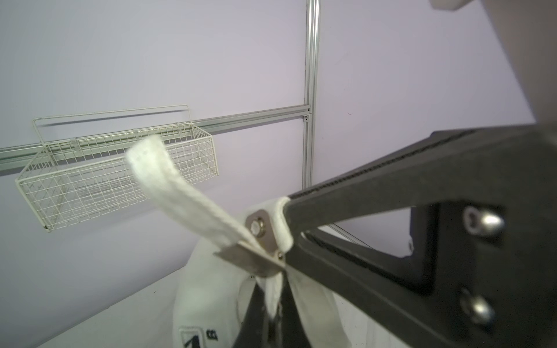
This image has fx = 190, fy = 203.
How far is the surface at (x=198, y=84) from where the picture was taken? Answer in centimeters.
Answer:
About 49.0 centimeters.
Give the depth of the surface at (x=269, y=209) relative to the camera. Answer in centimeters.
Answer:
Approximately 7.5 centimeters.
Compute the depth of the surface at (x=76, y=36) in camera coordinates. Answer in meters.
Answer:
Looks like 0.345 meters.
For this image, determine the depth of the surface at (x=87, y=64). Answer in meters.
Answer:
The camera is 0.363 meters from the surface at (x=87, y=64).
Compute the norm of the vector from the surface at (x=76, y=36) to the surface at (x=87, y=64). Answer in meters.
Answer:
My estimate is 0.041 meters.
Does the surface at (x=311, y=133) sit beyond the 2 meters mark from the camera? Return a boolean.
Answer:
False
